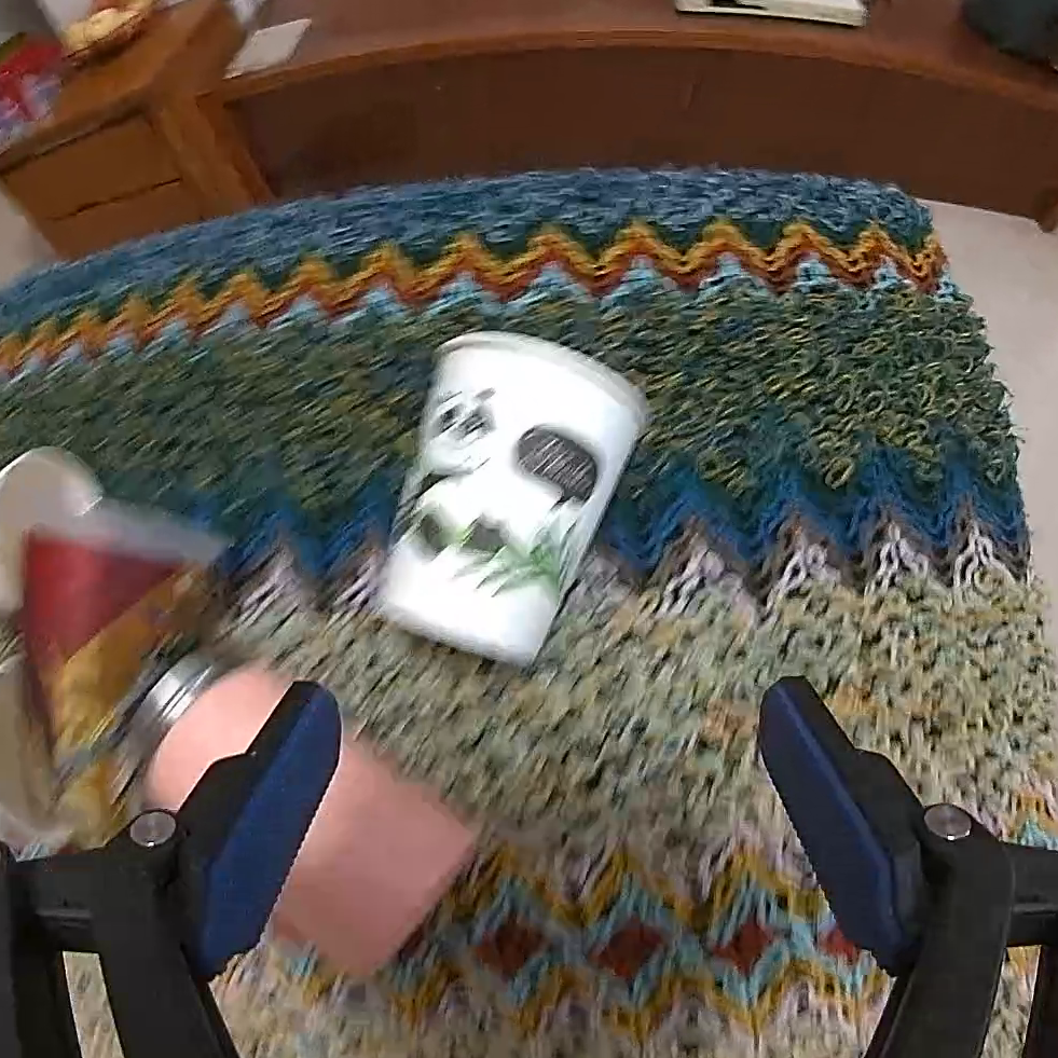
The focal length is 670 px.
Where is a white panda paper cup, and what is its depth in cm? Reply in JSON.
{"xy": [527, 434], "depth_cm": 18.5}
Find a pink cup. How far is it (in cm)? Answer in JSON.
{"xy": [383, 847], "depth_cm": 15.6}
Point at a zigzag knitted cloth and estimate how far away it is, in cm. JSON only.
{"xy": [641, 969], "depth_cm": 18.5}
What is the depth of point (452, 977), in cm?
18.8
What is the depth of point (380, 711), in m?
0.224
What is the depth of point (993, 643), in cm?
20.8
